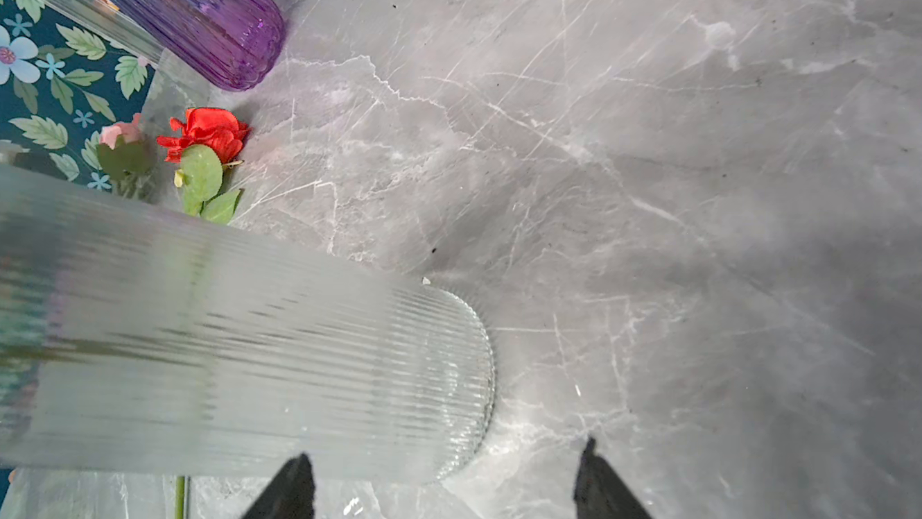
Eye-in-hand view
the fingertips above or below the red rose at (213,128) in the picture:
below
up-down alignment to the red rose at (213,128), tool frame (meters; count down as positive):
0.05
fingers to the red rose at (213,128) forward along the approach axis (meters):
0.38
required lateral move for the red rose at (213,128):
left
